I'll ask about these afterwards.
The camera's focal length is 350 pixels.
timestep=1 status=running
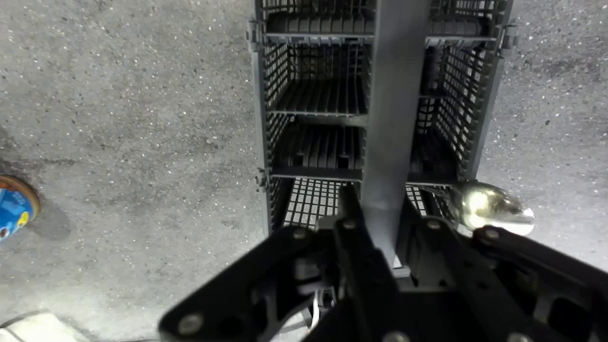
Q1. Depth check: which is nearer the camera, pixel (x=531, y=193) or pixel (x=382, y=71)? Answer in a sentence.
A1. Pretty sure it's pixel (x=382, y=71).

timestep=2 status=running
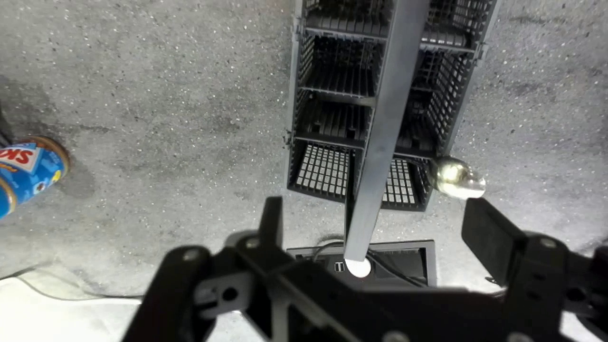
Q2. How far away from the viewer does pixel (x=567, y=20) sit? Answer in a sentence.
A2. Pixel (x=567, y=20) sits about 35.5 cm away.

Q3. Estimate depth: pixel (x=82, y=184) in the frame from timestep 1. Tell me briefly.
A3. 46.0 cm.

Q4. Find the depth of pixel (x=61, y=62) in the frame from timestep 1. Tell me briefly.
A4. Close to 38.0 cm.

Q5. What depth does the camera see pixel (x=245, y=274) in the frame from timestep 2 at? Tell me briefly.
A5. 11.1 cm.

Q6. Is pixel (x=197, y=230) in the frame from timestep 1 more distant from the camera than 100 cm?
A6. No.

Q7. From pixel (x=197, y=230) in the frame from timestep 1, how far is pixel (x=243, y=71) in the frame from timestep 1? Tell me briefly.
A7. About 23.0 cm, straight-line.

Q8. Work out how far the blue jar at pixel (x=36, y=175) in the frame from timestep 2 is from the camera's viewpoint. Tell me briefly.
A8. Around 48.3 cm.

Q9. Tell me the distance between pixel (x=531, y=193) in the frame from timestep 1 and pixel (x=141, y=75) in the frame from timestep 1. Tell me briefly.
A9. Just about 43.7 cm.

